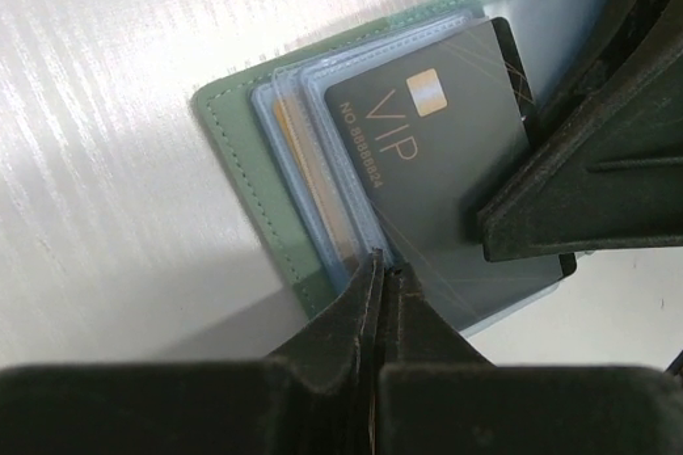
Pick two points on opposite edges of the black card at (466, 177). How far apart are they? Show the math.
Real size ≈ 4.8 cm
Endpoints: (378, 215), (527, 151)
Apparent size = √((527 - 378)² + (215 - 151)²) = 162 px
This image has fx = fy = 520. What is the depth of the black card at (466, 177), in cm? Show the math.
Depth = focal length · real size / apparent size = 520 · 4.8 / 162 = 15.4 cm
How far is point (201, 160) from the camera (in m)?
0.132
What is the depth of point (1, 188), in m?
0.108
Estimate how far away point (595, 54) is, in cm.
14.9
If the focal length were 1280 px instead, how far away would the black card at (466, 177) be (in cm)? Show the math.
Depth = focal length · real size / apparent size = 1280 · 4.8 / 162 = 37.9 cm
